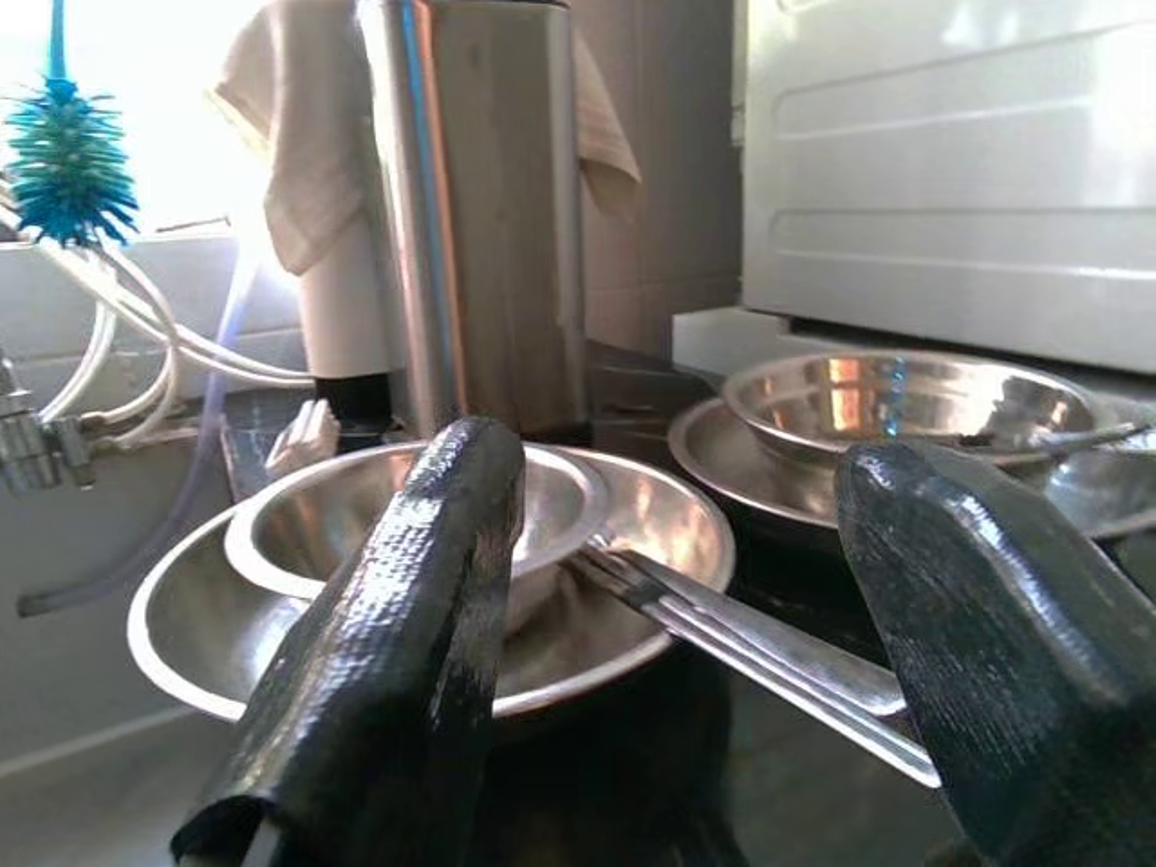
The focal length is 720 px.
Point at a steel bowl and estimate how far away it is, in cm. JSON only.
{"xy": [808, 407], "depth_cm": 33.6}
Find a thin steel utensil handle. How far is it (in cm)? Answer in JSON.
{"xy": [699, 624], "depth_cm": 21.3}
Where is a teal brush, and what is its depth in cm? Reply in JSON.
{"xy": [69, 179], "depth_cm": 36.8}
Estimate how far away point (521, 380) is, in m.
0.417
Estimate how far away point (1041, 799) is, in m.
0.061
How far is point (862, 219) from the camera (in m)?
0.501
